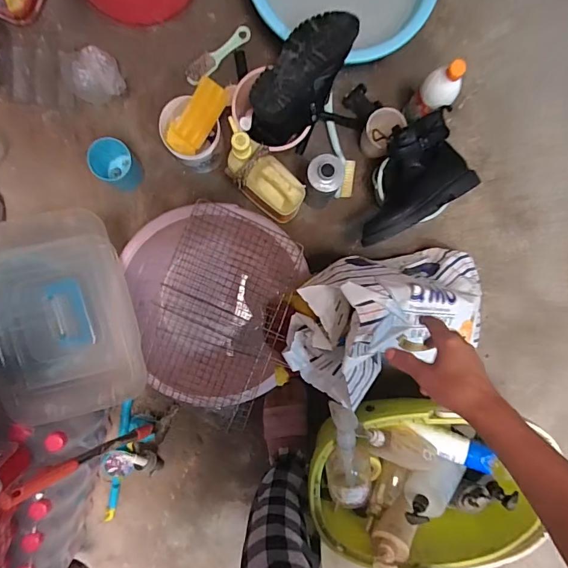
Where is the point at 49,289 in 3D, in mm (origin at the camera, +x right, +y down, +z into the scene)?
(-384, 10, 716)

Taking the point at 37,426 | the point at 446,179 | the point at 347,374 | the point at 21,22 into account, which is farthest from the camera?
the point at 21,22

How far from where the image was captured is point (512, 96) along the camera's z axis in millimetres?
1002

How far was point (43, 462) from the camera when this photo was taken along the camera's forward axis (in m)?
0.716

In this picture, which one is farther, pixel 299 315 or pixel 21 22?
pixel 21 22

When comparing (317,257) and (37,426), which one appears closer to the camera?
(37,426)

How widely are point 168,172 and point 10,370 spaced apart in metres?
0.500

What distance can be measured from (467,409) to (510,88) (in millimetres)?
916

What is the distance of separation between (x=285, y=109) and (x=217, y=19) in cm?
36.6

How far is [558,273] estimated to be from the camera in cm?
99.5

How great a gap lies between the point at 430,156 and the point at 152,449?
0.817 m

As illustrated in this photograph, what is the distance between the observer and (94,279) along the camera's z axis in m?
0.717

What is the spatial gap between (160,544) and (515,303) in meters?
0.990

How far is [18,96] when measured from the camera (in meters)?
0.924

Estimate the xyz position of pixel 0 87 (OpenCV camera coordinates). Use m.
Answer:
(-0.573, -0.396, 0.915)

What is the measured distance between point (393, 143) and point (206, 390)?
0.570 m

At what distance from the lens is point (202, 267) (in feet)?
2.572

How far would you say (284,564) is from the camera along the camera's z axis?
54.3 cm

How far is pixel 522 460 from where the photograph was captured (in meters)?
0.320

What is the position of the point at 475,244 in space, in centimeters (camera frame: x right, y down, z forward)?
(44.3, -9.1, 98.2)

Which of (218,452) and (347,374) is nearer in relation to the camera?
(347,374)

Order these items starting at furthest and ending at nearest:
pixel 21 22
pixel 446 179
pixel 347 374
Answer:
1. pixel 21 22
2. pixel 446 179
3. pixel 347 374

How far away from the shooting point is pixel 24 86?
927 millimetres
